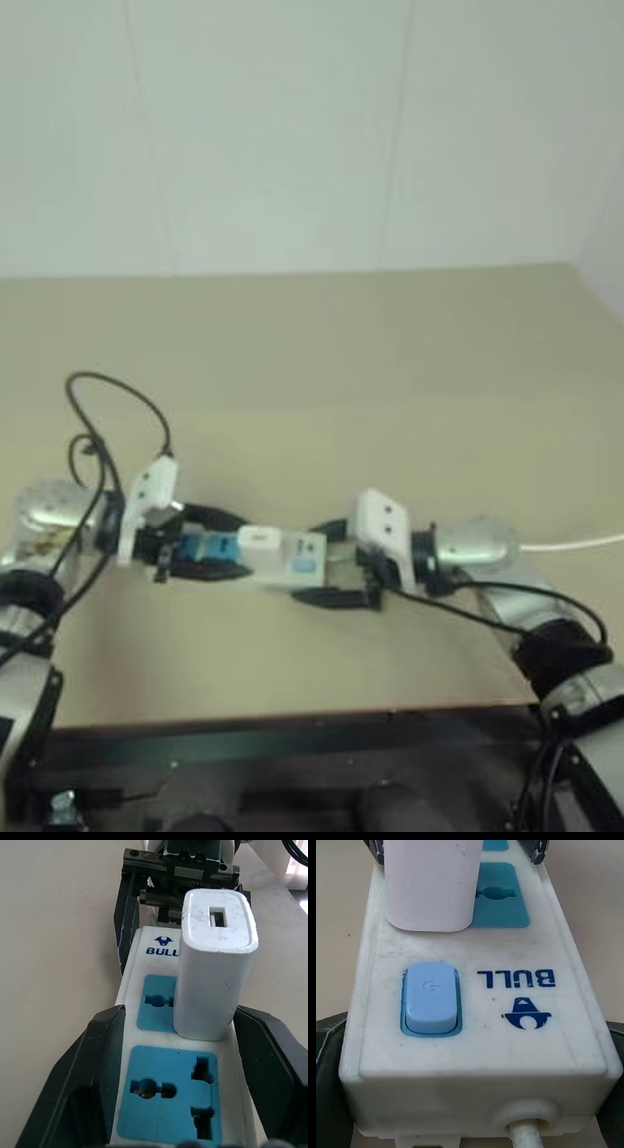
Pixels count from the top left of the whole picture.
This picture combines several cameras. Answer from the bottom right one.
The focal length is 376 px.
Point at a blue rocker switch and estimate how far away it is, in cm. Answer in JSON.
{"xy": [429, 998], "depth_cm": 7.8}
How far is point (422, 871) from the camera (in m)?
0.084
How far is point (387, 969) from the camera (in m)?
0.088
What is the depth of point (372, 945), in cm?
9.3
